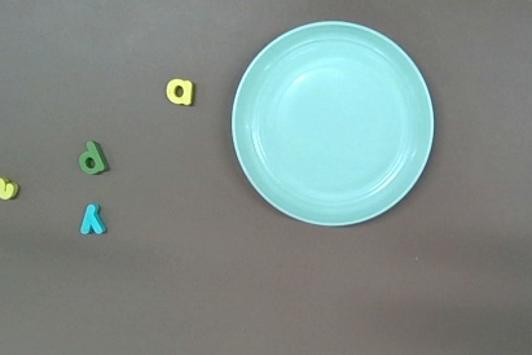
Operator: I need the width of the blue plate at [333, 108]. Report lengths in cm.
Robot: 19.8cm
